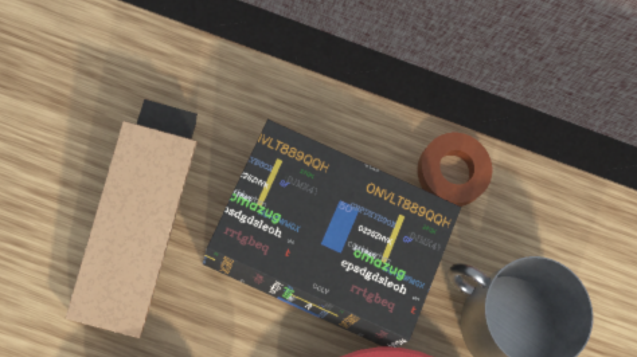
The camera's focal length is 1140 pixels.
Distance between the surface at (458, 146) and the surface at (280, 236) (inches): 8.0 inches
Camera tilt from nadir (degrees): 16 deg
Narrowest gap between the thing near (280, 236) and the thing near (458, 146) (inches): 0.7 inches
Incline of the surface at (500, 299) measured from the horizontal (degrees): 0 deg
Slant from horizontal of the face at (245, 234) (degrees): 0 deg
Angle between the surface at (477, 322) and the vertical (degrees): 1 deg
